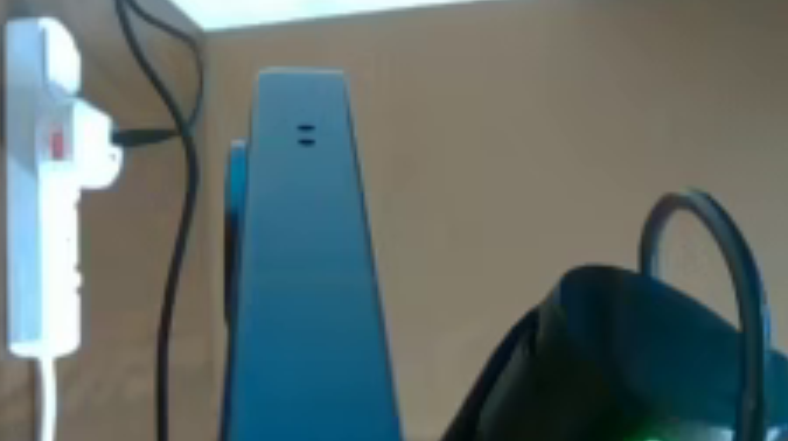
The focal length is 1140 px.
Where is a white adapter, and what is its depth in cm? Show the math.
Position in the image: (61, 155)
Opposite edges: (63, 29), (63, 355)
Apparent span = 355 - 29 = 326 px
Physical span ≈ 20.4 cm
Depth = focal length × physical span / apparent span = 1140 × 20.4 / 326 = 71.3 cm
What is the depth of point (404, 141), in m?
1.050
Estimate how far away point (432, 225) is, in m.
1.037
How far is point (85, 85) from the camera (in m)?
0.833
